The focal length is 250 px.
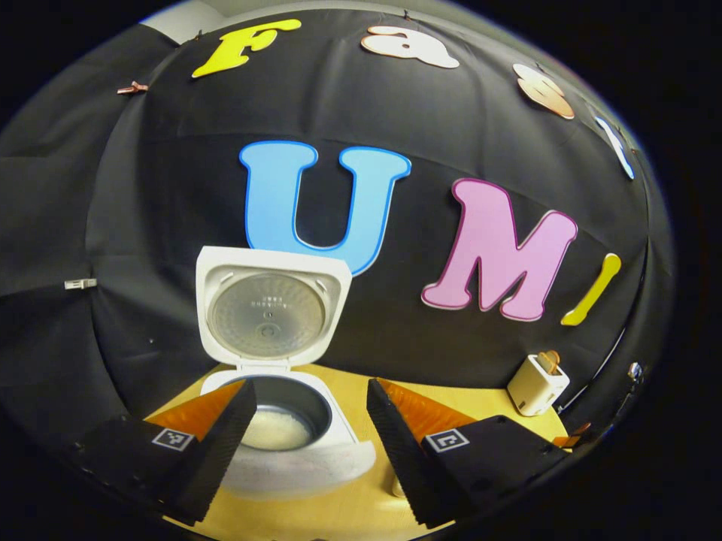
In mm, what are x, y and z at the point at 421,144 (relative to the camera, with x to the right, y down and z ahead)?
(125, -263, 386)

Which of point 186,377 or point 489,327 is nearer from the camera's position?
point 489,327

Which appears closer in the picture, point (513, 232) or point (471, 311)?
point (513, 232)

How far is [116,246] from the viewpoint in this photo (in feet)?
1.299

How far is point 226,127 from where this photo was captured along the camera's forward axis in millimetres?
372

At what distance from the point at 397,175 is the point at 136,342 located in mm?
863

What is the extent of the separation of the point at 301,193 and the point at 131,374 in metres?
0.809

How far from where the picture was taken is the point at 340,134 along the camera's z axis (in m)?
0.385

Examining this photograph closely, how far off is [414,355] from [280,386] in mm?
344

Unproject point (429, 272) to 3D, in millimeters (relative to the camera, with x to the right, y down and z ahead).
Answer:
(140, 4, 480)

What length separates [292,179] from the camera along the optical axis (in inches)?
16.40

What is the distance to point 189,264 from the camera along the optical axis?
494 millimetres

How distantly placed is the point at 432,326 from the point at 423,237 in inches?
9.27

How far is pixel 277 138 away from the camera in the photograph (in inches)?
15.22

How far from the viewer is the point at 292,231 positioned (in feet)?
1.495

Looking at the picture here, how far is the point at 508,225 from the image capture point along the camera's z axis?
422 millimetres

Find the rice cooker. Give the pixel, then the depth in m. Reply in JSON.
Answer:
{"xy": [275, 361], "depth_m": 0.406}

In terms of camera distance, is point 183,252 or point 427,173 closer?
point 427,173
